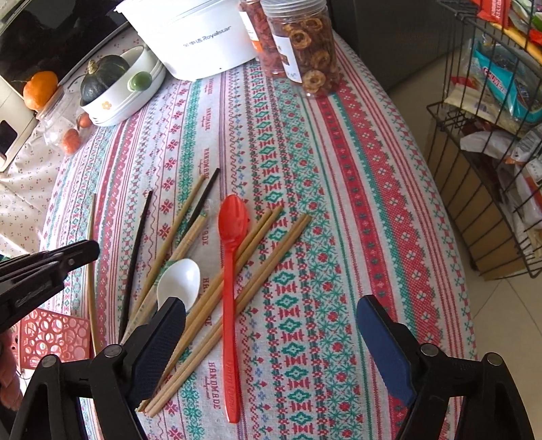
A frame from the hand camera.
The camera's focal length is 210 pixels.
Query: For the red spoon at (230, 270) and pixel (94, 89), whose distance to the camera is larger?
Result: It's pixel (94, 89).
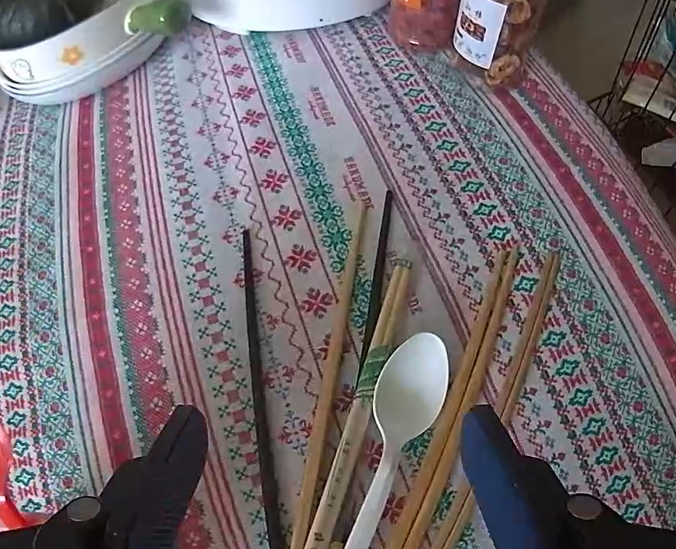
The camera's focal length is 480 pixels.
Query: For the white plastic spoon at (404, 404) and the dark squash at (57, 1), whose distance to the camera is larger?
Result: It's the dark squash.
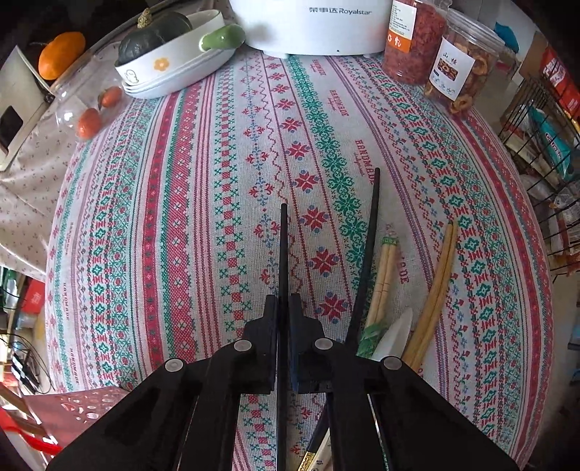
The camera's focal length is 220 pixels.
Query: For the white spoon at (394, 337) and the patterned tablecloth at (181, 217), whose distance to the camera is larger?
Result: It's the patterned tablecloth.
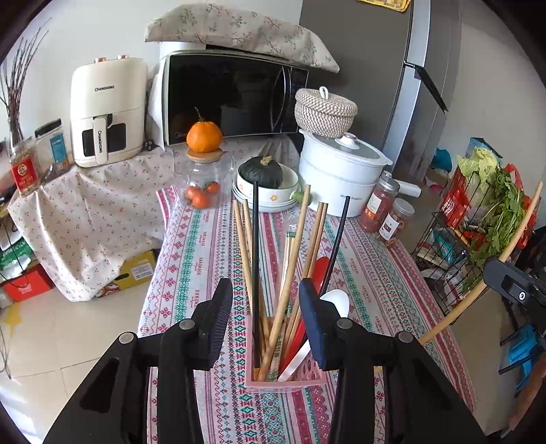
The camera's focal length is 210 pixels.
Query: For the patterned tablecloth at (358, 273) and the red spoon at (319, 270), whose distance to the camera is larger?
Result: It's the patterned tablecloth.
